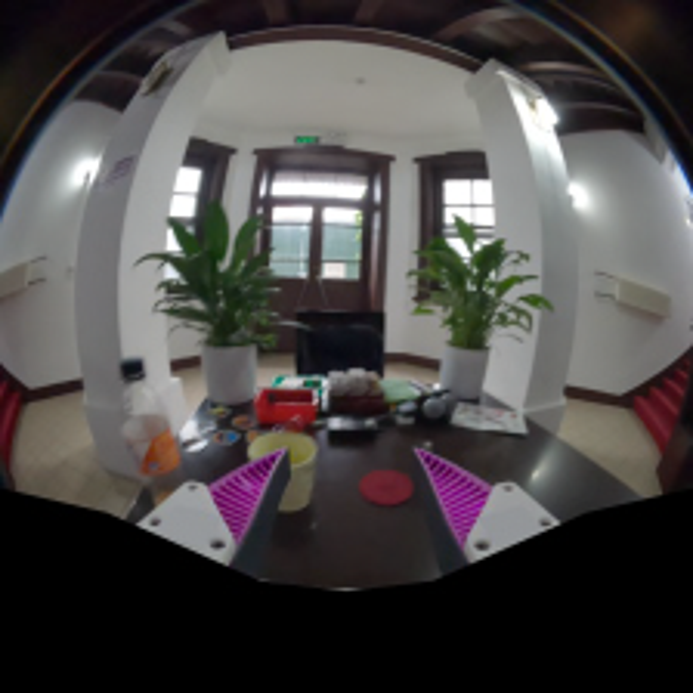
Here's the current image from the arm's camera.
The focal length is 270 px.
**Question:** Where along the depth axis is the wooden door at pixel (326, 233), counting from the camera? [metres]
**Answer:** 3.584 m

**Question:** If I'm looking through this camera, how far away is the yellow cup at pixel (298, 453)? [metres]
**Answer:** 0.276 m

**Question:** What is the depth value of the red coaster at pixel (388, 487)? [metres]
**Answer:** 0.286 m

